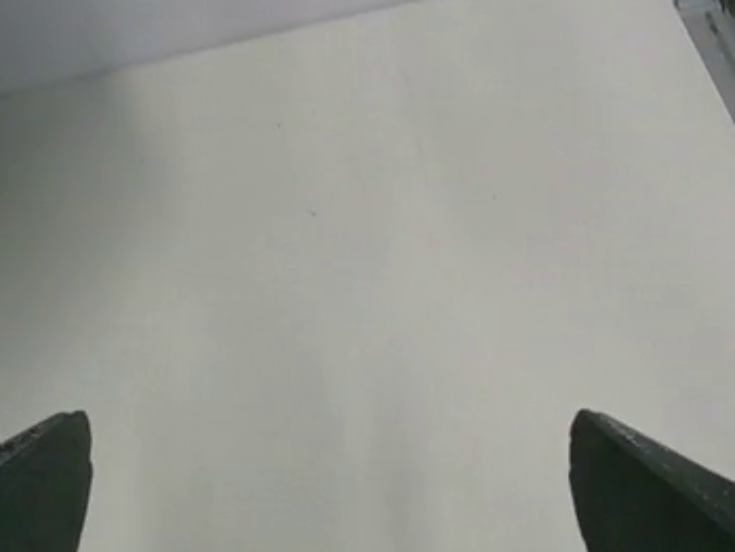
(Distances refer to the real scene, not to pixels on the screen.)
Q1. How distant is the point at (167, 331) from the point at (468, 131)?
A1. 28.2 centimetres.

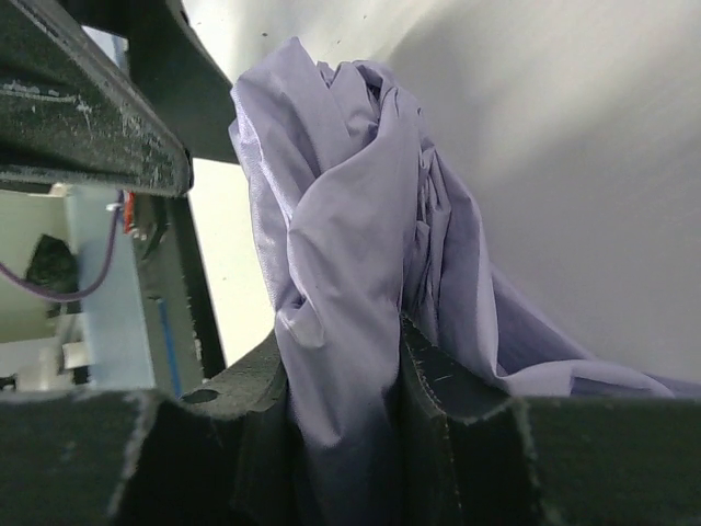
Q2. How distant is the point at (456, 370) from the point at (312, 432)?
A2. 3.2 centimetres.

